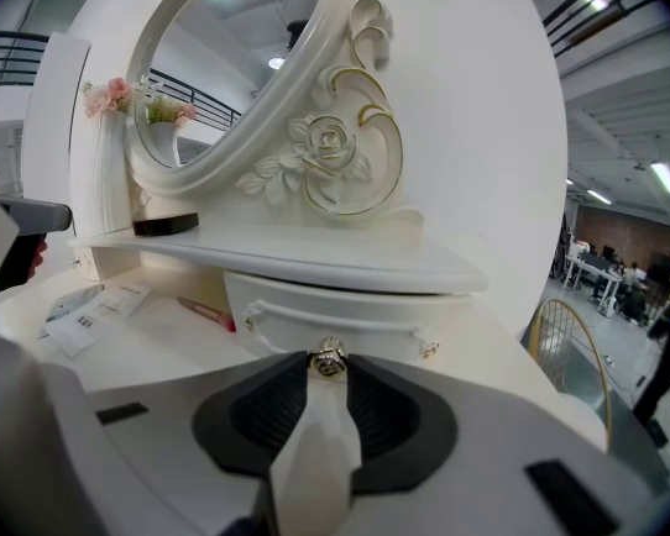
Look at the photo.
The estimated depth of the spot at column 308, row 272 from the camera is 101 millimeters.
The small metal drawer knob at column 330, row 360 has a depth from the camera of 107 millimeters.
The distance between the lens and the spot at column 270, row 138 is 198 millimeters.
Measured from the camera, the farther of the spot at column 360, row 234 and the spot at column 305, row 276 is the spot at column 360, row 234.
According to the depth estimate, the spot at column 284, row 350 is 127 millimeters from the camera.
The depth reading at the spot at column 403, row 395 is 61 millimeters.
